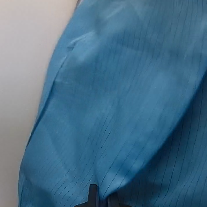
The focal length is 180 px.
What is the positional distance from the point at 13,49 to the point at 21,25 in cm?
4.6

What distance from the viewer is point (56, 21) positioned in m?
0.30

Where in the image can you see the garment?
(170, 86)

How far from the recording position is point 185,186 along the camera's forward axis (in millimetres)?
94

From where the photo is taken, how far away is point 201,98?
4.23 inches

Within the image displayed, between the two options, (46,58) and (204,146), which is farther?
(46,58)

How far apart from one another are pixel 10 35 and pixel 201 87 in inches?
10.71

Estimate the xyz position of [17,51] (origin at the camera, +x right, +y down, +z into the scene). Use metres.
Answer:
(-0.134, -0.090, 0.254)

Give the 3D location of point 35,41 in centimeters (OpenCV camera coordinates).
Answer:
(-11.2, -10.9, 27.3)

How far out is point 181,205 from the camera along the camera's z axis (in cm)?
9.0

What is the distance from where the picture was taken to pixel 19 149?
9.89 inches

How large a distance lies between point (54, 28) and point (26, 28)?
0.175 feet

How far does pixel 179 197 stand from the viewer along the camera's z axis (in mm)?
94

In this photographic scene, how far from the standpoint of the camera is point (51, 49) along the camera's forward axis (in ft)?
0.96

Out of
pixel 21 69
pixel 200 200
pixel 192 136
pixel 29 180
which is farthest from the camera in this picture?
pixel 21 69

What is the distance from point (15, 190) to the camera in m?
0.24

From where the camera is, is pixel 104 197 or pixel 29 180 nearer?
pixel 104 197

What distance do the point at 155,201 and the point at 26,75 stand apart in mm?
252
